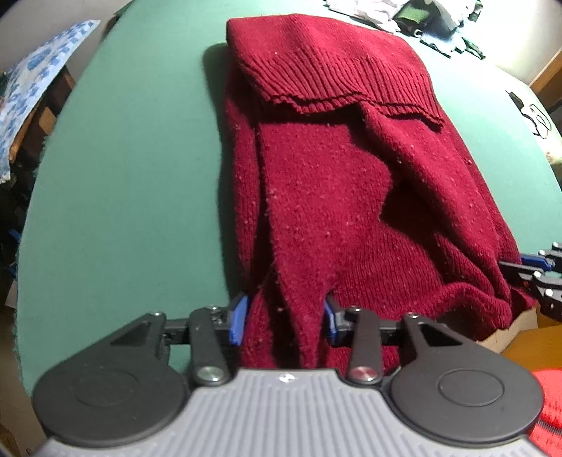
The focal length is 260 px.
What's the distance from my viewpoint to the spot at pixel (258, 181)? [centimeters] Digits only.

17.0

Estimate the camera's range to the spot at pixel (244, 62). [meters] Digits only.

0.198

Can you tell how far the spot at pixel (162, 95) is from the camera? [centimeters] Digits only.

22.3

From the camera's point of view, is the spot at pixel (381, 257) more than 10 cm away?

yes

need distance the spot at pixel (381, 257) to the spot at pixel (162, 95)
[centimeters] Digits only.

26.0

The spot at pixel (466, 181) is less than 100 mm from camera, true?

no

